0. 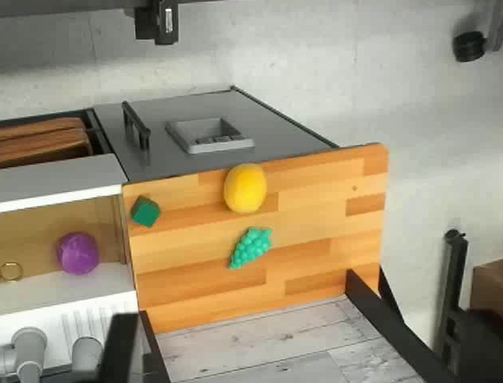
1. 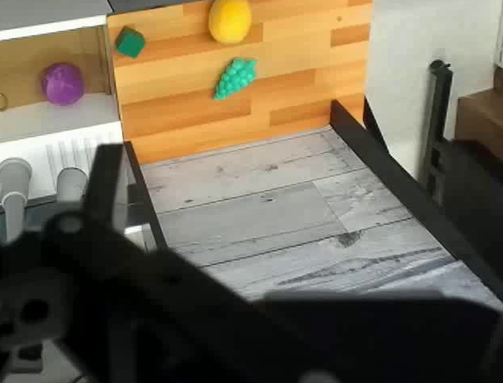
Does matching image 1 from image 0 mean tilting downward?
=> Yes.
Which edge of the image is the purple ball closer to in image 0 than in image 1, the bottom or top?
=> Bottom.
